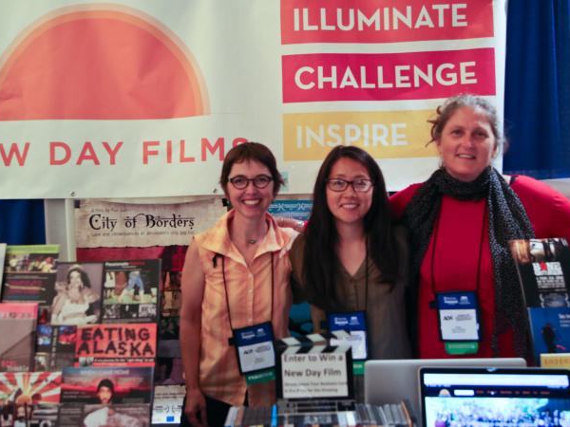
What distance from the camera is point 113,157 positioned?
9.05ft

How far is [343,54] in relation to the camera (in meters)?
2.78

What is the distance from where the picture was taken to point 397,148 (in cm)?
279

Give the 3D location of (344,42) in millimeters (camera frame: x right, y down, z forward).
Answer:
(278, -805, 2779)

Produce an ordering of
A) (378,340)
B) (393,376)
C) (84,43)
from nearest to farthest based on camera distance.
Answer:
(393,376)
(378,340)
(84,43)

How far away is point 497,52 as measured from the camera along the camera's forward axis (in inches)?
109

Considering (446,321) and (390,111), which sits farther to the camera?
(390,111)

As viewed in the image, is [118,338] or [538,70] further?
[538,70]

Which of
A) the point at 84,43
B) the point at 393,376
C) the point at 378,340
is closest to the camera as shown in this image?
the point at 393,376

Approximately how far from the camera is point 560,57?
2.88m

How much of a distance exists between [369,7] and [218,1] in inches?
27.8

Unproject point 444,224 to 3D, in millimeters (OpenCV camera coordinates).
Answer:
(591, 41, 2215)

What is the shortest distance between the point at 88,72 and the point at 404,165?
1.55 meters

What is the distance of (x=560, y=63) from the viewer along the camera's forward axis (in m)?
2.88

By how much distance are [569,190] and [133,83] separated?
7.00 feet

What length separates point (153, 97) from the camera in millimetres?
2764

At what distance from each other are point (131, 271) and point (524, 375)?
115 cm

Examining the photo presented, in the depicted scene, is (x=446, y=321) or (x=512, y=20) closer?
(x=446, y=321)

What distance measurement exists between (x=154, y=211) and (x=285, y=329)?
3.33ft

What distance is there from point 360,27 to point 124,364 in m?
1.89

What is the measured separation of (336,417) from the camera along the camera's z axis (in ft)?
4.81

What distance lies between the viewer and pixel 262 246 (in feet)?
7.31

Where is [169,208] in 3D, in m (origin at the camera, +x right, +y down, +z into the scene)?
(-0.56, -0.03, 2.85)
